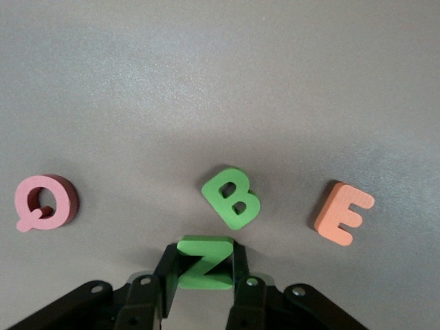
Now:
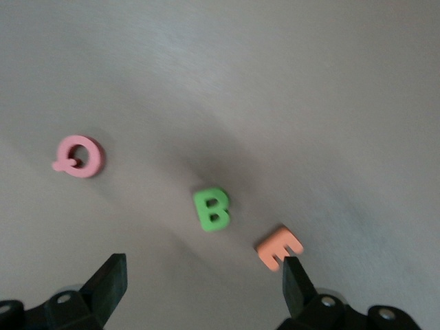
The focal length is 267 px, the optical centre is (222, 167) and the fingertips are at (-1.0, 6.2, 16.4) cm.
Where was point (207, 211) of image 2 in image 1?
[227, 203]
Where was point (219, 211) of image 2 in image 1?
[242, 196]
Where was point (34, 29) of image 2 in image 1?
out of view
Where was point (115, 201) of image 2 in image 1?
[110, 240]
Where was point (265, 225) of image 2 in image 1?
[313, 192]
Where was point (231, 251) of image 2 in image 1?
[281, 244]
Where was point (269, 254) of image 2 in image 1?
[333, 226]
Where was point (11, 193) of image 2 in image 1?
out of view
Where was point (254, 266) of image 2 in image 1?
[319, 250]
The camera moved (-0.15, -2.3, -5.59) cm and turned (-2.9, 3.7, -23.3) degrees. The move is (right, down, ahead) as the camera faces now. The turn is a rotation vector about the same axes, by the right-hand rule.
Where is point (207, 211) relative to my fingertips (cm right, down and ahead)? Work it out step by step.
Same point in image 1: (227, 203)
Lens distortion: small
Without the rotation = (227, 203) rotated by (2.9, -3.7, 23.3) degrees = (198, 185)
Disparity in y = 185 - 211 = -26 px
Pixels from centre = 185 - 167 = 18 px
Depth = (focal length * move down - pixels from centre * move ahead) / disparity = (267 * (-2.3) - 18 * (-5.59)) / (-26) = (-614.1 - (-100.62)) / (-26) = -513.48 / (-26) = 19.7 cm
Right of the camera = (x - centre x) * depth / focal length = (207 - 222) * 19.7 / 267 = -1.1 cm
Down from the camera = (y - centre y) * depth / focal length = (211 - 167) * 19.7 / 267 = 3.2 cm
From the fingertips = (right, down, depth) - fingertips = (-1.1, 3.2, 19.7) - (-1.0, 6.2, 16.4) = (-0.1, -3.0, 3.3) cm
Is that point where the fingertips would close? no
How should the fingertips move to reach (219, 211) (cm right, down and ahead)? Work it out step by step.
Same point in image 1: (242, 196)
Lens distortion: small
Without the rotation = (242, 196) rotated by (2.9, -3.7, 23.3) degrees = (215, 185)
Disparity in y = 185 - 211 = -26 px
Pixels from centre = 185 - 167 = 18 px
Depth = (focal length * move down - pixels from centre * move ahead) / disparity = (267 * (-2.3) - 18 * (-5.59)) / (-26) = (-614.1 - (-100.62)) / (-26) = -513.48 / (-26) = 19.7 cm
Right of the camera = (x - centre x) * depth / focal length = (219 - 222) * 19.7 / 267 = -0.2 cm
Down from the camera = (y - centre y) * depth / focal length = (211 - 167) * 19.7 / 267 = 3.2 cm
From the fingertips = (right, down, depth) - fingertips = (-0.2, 3.2, 19.7) - (-1.0, 6.2, 16.4) = (0.8, -3.0, 3.3) cm
Is that point where the fingertips would close? no
